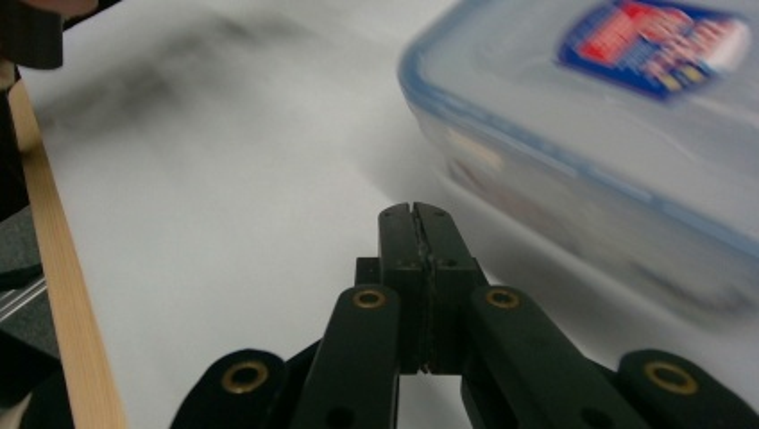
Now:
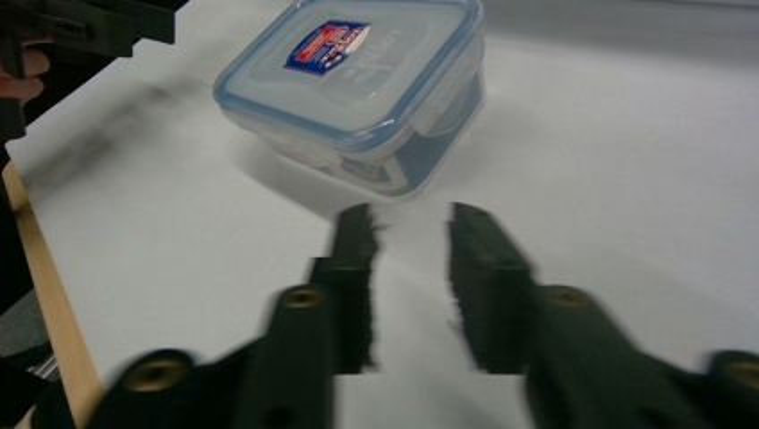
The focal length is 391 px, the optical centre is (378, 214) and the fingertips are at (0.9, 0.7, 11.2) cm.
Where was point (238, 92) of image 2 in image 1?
[453, 86]
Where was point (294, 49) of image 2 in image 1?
[567, 32]
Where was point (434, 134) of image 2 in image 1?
out of view
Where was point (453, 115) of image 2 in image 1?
out of view
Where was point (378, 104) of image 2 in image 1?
out of view
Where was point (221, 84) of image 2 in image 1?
[409, 63]
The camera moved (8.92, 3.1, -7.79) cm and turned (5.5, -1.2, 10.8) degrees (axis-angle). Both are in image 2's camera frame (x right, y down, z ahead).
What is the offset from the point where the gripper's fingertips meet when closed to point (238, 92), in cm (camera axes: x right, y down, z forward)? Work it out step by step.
Match in image 1: (453, 86)
Lens distortion: small
Without the rotation = (453, 86) rotated by (-5.5, 1.2, -10.8) degrees = (438, 114)
Disparity in x = 438 - 238 = 200 px
Pixels from centre = 438 - 378 = 60 px
Depth = (focal length · move right - pixels from centre · move ahead) / disparity = (391 · 8.92 - 60 · (-7.79)) / 200 = (3487.72 - (-467.4)) / 200 = 3955.12 / 200 = 19.8 cm
Right of the camera = (x - centre x) · depth / focal length = (238 - 378) · 19.8 / 391 = -7.1 cm
Down from the camera = (y - centre y) · depth / focal length = (92 - 214) · 19.8 / 391 = -6.2 cm
From the fingertips = (right, down, depth) - fingertips = (-7.1, -6.2, 19.8) - (0.9, 0.7, 11.2) = (-8.0, -6.9, 8.6) cm
Between the fingers? no
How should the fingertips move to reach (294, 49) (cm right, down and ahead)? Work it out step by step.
Match in image 1: (567, 32)
Lens distortion: small
Without the rotation = (567, 32) rotated by (-5.5, 1.2, -10.8) degrees = (536, 43)
Disparity in x = 536 - 294 = 242 px
Pixels from centre = 536 - 378 = 158 px
Depth = (focal length · move right - pixels from centre · move ahead) / disparity = (391 · 8.92 - 158 · (-7.79)) / 242 = (3487.72 - (-1230.82)) / 242 = 4718.54 / 242 = 19.5 cm
Right of the camera = (x - centre x) · depth / focal length = (294 - 378) · 19.5 / 391 = -4.2 cm
Down from the camera = (y - centre y) · depth / focal length = (49 - 214) · 19.5 / 391 = -8.2 cm
From the fingertips = (right, down, depth) - fingertips = (-4.2, -8.2, 19.5) - (0.9, 0.7, 11.2) = (-5.1, -8.9, 8.3) cm
Between the fingers? no
